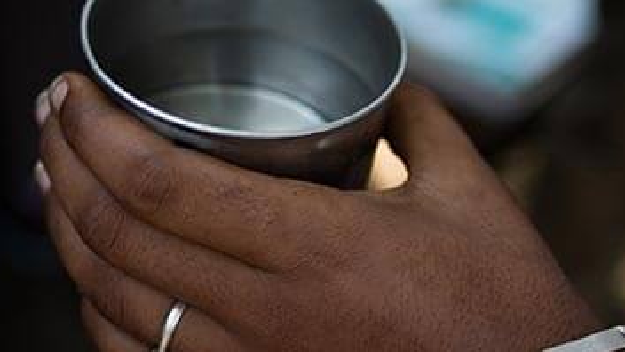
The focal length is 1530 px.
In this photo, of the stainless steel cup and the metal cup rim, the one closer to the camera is the metal cup rim.
